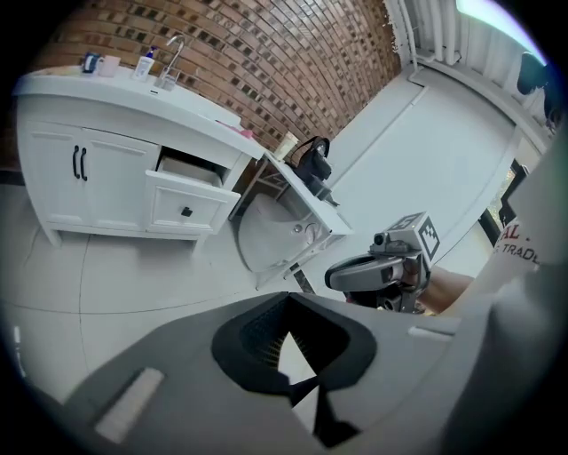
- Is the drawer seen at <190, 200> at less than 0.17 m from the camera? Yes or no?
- No
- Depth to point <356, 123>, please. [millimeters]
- Point <356, 123> sits about 1112 mm away.
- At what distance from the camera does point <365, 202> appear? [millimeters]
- Maybe 1015 mm.
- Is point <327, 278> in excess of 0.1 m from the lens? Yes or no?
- Yes
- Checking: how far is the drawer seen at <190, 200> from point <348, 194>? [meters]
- approx 1.142 m
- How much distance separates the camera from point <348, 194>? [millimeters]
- Looks like 1108 mm.
